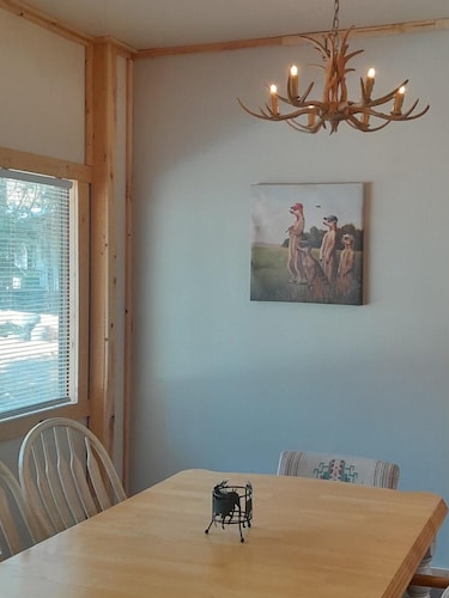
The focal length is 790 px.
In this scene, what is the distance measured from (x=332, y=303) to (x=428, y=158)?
2.80ft

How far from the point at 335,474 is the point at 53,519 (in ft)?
3.45

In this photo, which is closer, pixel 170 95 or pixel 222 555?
pixel 222 555

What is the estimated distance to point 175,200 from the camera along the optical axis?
4.42m

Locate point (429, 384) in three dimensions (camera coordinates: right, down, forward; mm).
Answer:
(1007, 421, 3791)

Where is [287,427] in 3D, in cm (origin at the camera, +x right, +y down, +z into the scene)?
(34, 68, 412)

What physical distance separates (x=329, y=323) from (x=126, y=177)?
143 centimetres

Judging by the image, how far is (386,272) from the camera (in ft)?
12.8

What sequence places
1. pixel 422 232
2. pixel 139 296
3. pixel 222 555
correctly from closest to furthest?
pixel 222 555, pixel 422 232, pixel 139 296

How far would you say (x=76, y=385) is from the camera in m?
4.27

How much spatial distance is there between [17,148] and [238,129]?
116cm

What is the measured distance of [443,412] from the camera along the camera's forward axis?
12.3ft

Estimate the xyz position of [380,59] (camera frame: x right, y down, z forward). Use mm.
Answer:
(770, -1184, 3878)

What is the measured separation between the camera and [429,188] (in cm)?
379

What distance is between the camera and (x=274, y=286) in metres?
4.11

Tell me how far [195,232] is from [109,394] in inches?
39.7

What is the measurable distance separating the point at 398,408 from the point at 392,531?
165 cm

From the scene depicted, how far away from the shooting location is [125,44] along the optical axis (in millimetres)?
4340

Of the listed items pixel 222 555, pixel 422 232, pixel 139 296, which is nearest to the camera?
pixel 222 555

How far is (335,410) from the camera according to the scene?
4.00 m

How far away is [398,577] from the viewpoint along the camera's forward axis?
6.37 feet

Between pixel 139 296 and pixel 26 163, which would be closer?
pixel 26 163

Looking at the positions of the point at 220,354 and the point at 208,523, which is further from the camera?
the point at 220,354
